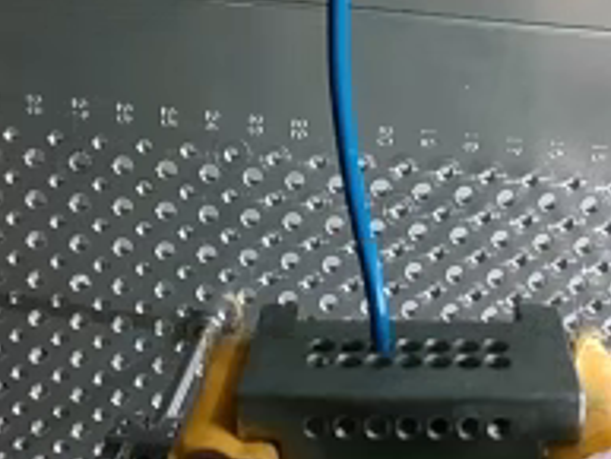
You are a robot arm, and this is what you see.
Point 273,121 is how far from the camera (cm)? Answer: 44
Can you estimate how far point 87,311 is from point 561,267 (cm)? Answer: 23
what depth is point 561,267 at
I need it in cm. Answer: 45
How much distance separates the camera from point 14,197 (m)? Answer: 0.46
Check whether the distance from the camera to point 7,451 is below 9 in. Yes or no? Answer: no
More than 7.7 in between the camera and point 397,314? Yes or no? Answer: yes
